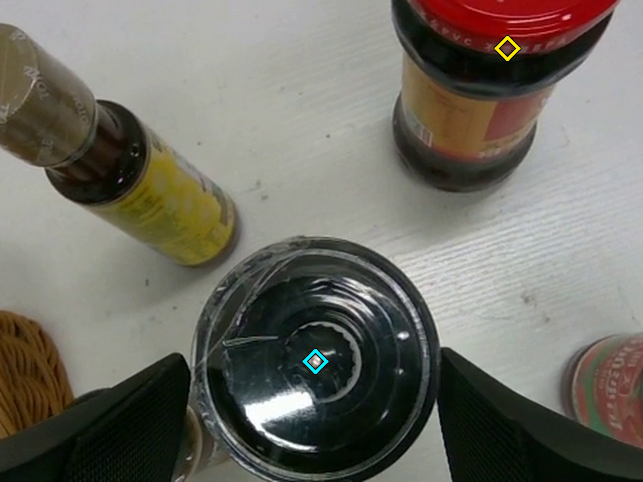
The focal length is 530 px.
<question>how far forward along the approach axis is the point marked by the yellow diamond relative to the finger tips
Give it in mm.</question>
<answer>About 58 mm.</answer>
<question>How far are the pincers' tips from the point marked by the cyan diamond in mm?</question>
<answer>18 mm from the fingertips.</answer>
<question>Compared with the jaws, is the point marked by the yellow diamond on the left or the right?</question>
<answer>Right.</answer>
